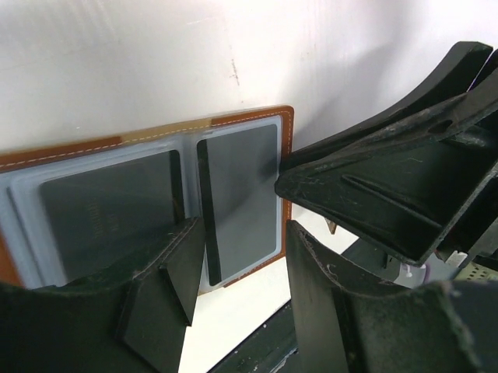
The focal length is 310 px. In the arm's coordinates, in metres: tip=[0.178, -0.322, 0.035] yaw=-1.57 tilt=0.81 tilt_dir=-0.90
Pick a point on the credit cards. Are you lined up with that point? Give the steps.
Credit cards: at (110, 210)
Spot straight below the gripper: (219, 207)
Gap right in the picture ~ -0.054 m
Gap up in the picture ~ 0.017 m
Picture right, in the arm's axes = (cos(yaw), sin(yaw)) = (cos(-1.57), sin(-1.57)) = (0.001, -1.000)
Picture up, in the arm's axes = (-sin(yaw), cos(yaw)) = (1.000, 0.001)
Move = gap right * picture right + gap up * picture up = -0.054 * (0.001, -1.000) + 0.017 * (1.000, 0.001) = (0.017, 0.054) m
Target = tip + move = (0.178, -0.322) + (0.017, 0.054) = (0.195, -0.268) m
Distance to move = sqrt(0.017**2 + 0.054**2) = 0.057 m
Lined up (within 0.02 m)? 0.057 >= 0.02, so no
